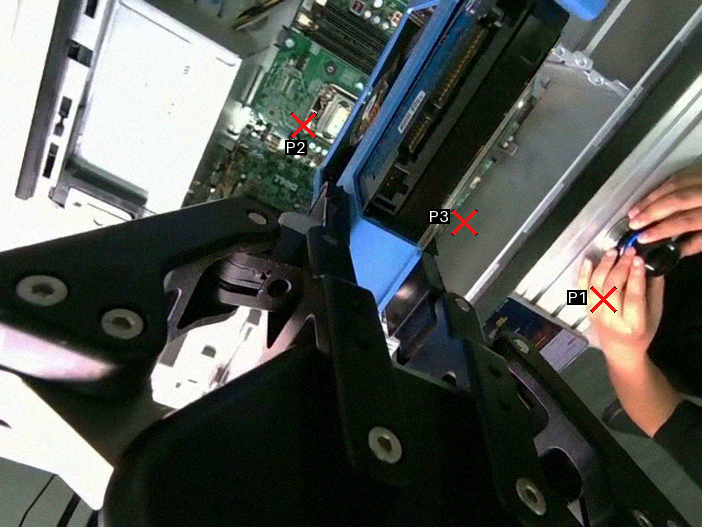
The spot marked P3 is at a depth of 18 inches.
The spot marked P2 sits 17 inches from the camera.
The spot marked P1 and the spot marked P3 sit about 9 inches from each other.
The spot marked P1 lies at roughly 21 inches from the camera.
